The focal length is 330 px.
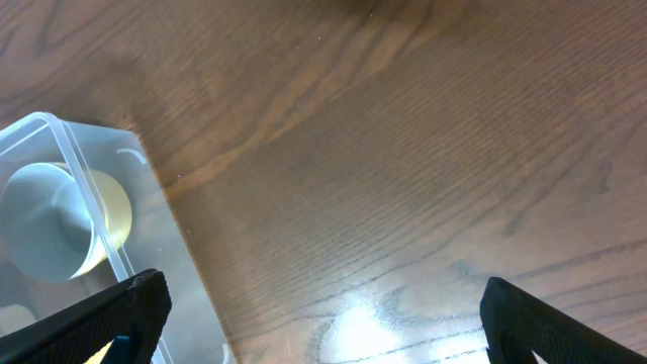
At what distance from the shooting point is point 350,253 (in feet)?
1.028

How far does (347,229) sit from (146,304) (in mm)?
235

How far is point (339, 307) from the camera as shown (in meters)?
0.322

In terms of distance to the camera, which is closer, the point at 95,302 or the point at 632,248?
the point at 95,302

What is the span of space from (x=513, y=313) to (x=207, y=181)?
31.4 centimetres

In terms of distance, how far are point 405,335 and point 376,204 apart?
127mm

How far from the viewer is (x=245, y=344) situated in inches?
13.86

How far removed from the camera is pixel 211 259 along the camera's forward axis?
35.2 cm

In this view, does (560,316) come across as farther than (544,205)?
No

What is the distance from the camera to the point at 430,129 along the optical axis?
0.936 feet

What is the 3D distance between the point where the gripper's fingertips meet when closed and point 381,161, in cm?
21.7

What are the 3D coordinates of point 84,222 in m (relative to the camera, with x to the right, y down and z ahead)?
(-0.252, 0.045, 0.347)

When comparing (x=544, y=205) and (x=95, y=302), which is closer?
(x=95, y=302)

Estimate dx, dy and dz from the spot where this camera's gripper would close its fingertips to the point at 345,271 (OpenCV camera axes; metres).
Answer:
(0.024, 0.053, 0.222)

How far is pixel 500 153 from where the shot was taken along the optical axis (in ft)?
0.896

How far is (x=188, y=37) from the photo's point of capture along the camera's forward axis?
0.334m

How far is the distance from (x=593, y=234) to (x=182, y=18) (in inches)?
16.69

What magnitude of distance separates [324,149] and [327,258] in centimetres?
10.6

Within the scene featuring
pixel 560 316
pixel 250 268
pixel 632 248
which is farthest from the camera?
pixel 250 268

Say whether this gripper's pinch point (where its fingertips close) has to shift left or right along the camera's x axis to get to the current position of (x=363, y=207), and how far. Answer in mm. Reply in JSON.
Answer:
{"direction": "right", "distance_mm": 40}

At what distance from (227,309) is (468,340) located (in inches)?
9.49

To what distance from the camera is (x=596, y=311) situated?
0.874 ft

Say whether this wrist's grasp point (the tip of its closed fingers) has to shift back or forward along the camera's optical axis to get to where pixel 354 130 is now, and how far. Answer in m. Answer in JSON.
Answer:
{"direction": "forward", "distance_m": 0.207}

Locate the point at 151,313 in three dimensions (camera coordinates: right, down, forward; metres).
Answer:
(-0.047, 0.037, 0.091)

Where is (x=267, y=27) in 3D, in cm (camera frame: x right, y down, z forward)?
(-5.1, -14.6, 31.2)

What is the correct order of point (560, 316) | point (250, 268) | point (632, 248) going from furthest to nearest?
point (250, 268)
point (632, 248)
point (560, 316)

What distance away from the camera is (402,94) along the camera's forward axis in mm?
288
